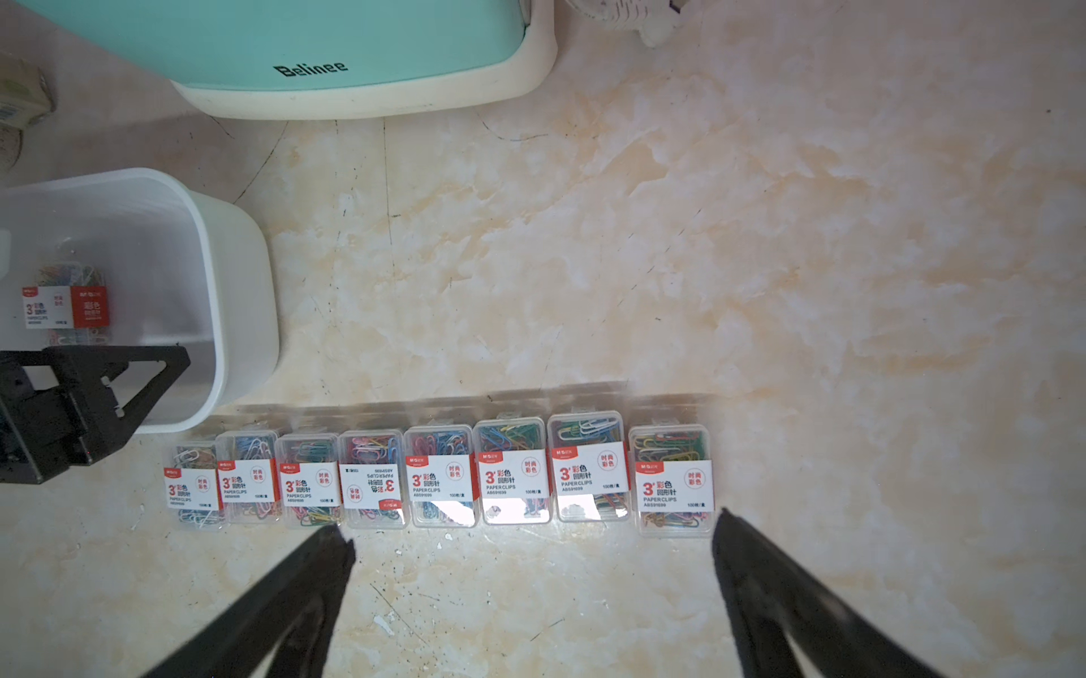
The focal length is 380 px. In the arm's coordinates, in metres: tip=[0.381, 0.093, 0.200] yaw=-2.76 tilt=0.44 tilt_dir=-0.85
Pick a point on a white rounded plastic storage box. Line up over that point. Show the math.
White rounded plastic storage box: at (175, 248)
Spot straight below the gripper: (572, 389)
Gap right in the picture ~ -0.333 m
Gap up in the picture ~ 0.100 m
Picture right, in the arm's axes = (cos(yaw), sin(yaw)) = (cos(-2.76), sin(-2.76)) = (-0.928, -0.372)
Picture up, in the arm's axes = (-sin(yaw), cos(yaw)) = (0.372, -0.928)
Move = gap right * picture right + gap up * picture up = -0.333 * (-0.928, -0.372) + 0.100 * (0.372, -0.928) = (0.346, 0.031) m
Target = tip + move = (0.381, 0.093) + (0.346, 0.031) = (0.727, 0.124) m
Distance to move = sqrt(0.346**2 + 0.031**2) = 0.347 m
Lined up before the move (within 0.02 m)? 0.347 >= 0.02, so no
